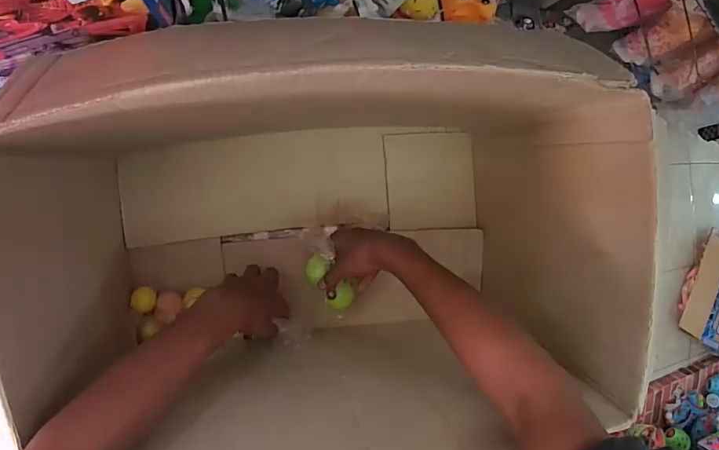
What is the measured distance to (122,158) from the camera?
601mm

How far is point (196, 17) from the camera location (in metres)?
0.59

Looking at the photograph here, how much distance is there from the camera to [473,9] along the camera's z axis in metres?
0.75

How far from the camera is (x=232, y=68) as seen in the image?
28.0cm

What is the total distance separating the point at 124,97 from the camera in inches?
10.45

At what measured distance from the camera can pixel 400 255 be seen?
49.2 centimetres

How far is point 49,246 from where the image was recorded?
43.3 centimetres

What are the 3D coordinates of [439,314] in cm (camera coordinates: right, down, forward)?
(7.2, 7.8, 42.3)

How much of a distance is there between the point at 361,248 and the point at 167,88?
31.3 centimetres

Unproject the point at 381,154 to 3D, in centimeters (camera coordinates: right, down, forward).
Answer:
(3.2, -9.8, 67.5)

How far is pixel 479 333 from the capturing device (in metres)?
0.38

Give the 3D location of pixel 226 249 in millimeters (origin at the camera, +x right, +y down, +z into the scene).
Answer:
(-182, 31, 647)

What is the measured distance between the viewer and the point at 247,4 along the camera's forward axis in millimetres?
575
